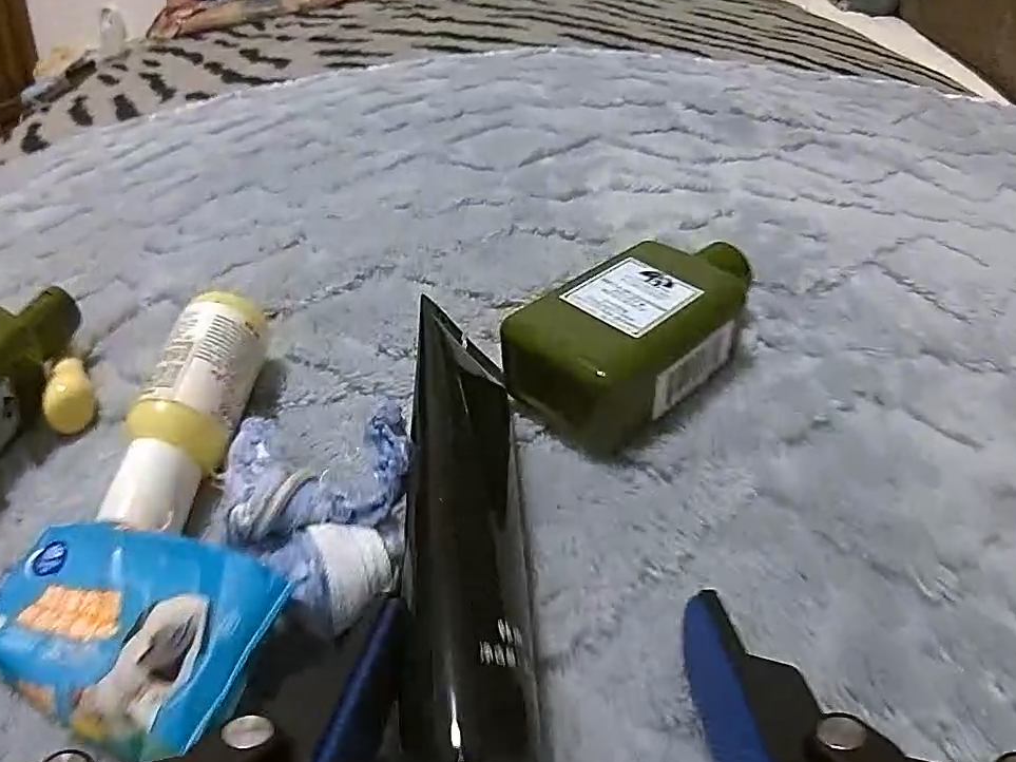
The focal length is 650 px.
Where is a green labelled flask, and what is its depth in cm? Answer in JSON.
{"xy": [625, 342], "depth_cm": 15.5}
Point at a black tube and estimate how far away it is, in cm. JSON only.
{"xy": [472, 558], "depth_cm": 11.5}
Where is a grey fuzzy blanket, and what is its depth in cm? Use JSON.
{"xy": [909, 411], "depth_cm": 17.3}
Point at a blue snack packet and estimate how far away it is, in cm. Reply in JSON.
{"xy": [139, 643], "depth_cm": 10.6}
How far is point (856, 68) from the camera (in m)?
0.610
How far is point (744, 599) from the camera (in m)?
0.130
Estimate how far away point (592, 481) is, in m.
0.157
